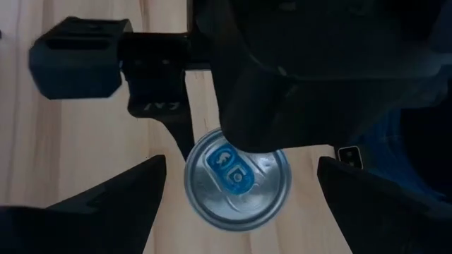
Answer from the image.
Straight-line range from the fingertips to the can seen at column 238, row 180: 0.009 meters.
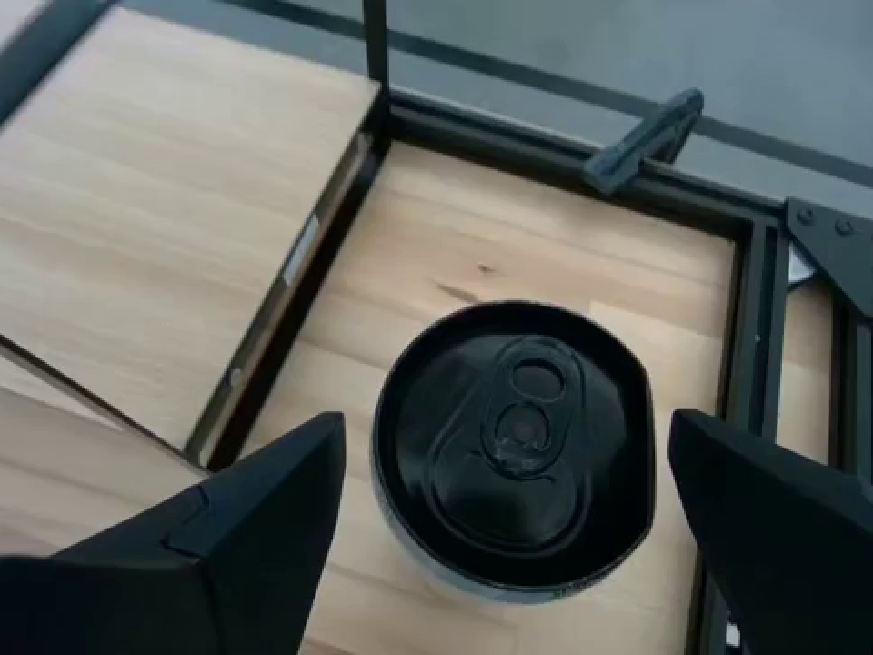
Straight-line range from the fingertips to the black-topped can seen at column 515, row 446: 0.004 meters.
